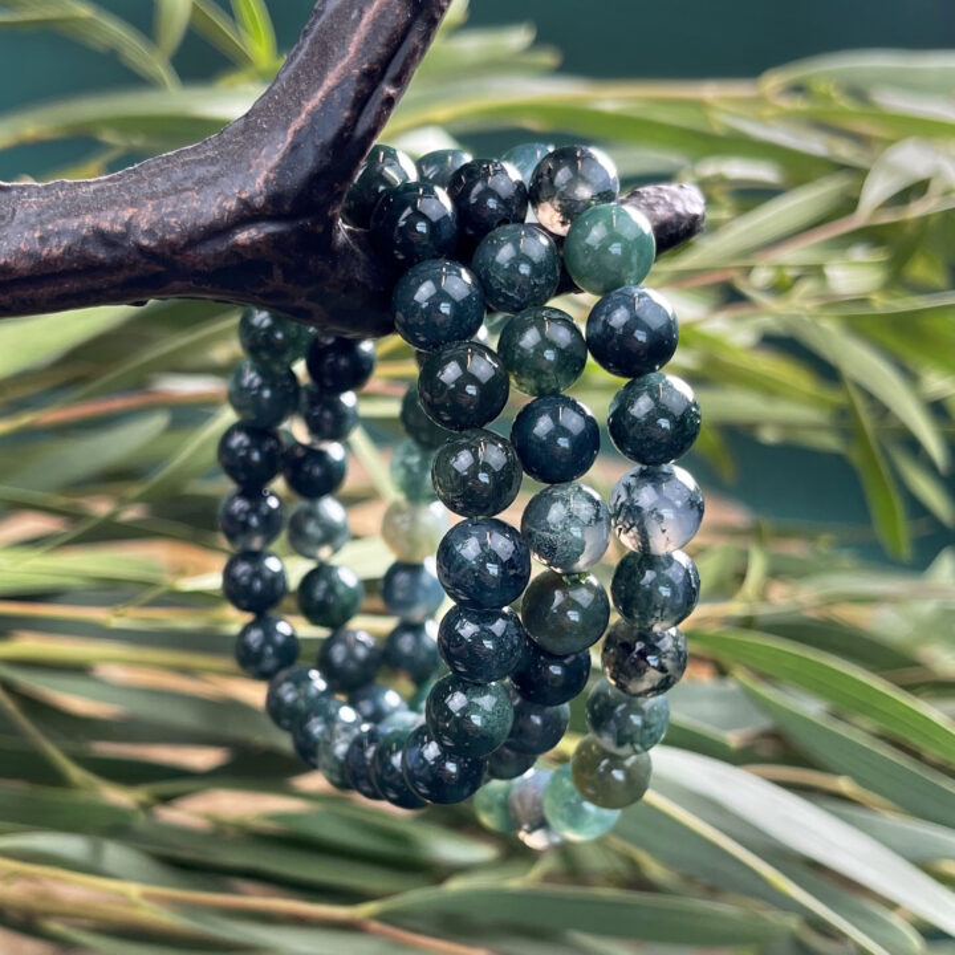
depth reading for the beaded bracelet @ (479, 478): 15.2 cm
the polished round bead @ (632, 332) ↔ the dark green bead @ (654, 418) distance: 0.8 cm
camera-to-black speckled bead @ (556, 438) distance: 15.3 cm
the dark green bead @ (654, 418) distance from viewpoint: 15.2 cm
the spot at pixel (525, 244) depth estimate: 15.2 cm
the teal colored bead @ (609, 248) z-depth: 15.2 cm
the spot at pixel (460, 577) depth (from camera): 15.4 cm
